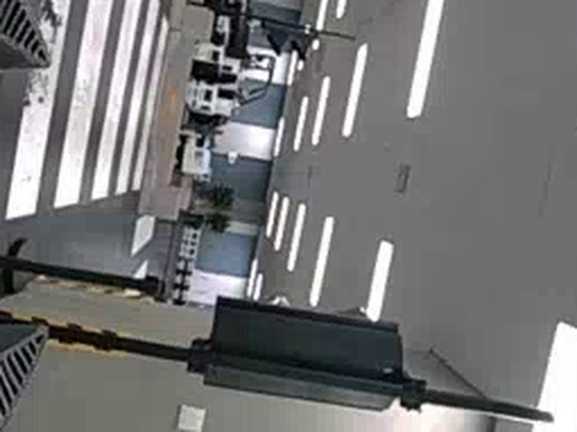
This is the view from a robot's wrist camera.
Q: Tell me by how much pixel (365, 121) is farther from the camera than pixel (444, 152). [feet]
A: Something like 7.6 ft.
